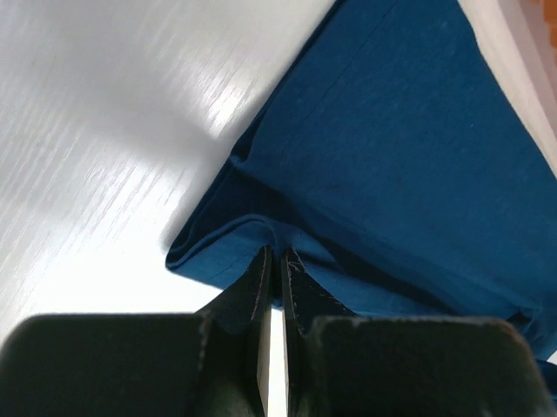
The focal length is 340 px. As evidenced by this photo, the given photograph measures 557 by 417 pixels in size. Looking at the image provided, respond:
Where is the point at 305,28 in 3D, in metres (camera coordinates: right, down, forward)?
(0.013, -0.083, 0.147)

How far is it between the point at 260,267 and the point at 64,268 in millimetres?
115

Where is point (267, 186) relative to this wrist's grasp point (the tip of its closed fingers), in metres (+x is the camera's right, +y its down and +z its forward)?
(-0.003, -0.033, 0.030)

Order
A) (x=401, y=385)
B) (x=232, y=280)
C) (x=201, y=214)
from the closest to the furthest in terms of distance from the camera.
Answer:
(x=401, y=385), (x=201, y=214), (x=232, y=280)

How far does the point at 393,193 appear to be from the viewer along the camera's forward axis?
21.5 cm

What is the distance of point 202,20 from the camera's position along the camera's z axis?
13.2 cm

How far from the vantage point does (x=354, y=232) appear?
22.1 cm

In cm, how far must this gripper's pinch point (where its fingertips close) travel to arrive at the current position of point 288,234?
4.9

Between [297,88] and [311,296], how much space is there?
10.7cm

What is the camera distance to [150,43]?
0.131m

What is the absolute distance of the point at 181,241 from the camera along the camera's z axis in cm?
18.2

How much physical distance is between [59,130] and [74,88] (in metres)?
0.019

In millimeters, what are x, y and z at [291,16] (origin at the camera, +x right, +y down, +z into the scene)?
(6, -85, 142)

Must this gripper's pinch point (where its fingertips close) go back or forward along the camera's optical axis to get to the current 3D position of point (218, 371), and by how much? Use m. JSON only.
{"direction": "back", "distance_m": 0.107}

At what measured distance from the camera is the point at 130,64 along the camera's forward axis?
0.133 metres

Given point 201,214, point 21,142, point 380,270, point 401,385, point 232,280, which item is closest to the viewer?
point 401,385

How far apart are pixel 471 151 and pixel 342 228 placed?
0.336 ft

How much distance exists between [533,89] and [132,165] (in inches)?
9.71

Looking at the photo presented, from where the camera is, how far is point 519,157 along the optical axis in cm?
24.2

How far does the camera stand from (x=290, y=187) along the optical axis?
183mm

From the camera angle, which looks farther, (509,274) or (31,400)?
(509,274)

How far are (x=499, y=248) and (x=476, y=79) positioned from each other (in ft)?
0.548

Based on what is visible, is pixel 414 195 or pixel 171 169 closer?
pixel 171 169

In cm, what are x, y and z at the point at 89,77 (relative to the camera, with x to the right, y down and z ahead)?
(-7.2, -5.4, 13.0)

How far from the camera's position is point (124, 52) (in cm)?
13.0

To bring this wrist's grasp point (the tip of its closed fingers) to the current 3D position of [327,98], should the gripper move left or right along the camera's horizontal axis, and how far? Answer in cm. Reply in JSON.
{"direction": "right", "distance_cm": 2.7}

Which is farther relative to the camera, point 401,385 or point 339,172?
point 339,172
